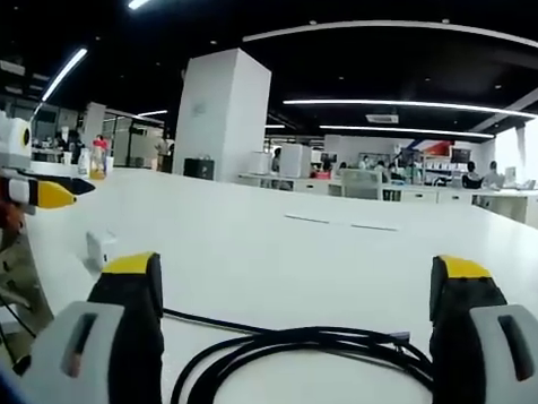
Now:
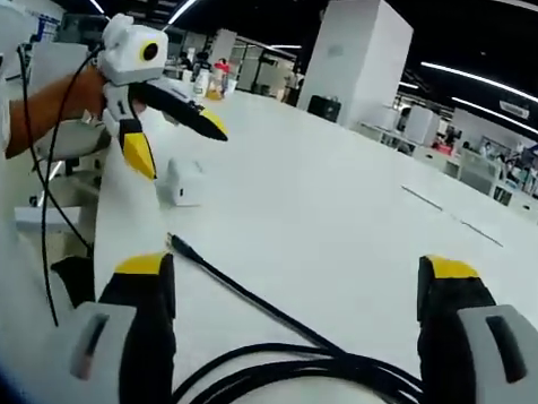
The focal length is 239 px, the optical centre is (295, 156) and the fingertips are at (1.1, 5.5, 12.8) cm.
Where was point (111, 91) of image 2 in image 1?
[8, 171]
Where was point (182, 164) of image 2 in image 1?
[98, 234]
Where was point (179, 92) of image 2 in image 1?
[63, 174]
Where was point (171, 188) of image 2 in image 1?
[95, 257]
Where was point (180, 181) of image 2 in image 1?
[101, 248]
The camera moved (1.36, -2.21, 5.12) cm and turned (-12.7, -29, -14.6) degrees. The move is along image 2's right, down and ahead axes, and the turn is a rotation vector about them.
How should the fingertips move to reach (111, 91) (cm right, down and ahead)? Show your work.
Same point in image 1: (8, 171)
Lens distortion: too large to triangulate
Depth ≈ 20.3 cm
Right of the camera ≈ -20.9 cm
Down from the camera ≈ -7.3 cm
Offset = (right, down, depth) - fingertips = (-20.9, -7.3, 20.3) - (1.1, 5.5, 12.8) = (-22.0, -12.8, 7.5) cm
Between the fingers? no
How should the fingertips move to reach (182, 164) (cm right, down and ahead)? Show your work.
Same point in image 1: (98, 234)
Lens distortion: too large to triangulate
Depth ≈ 22.5 cm
Right of the camera ≈ -11.6 cm
Down from the camera ≈ 0.9 cm
Offset = (right, down, depth) - fingertips = (-11.6, 0.9, 22.5) - (1.1, 5.5, 12.8) = (-12.7, -4.6, 9.7) cm
Between the fingers? no
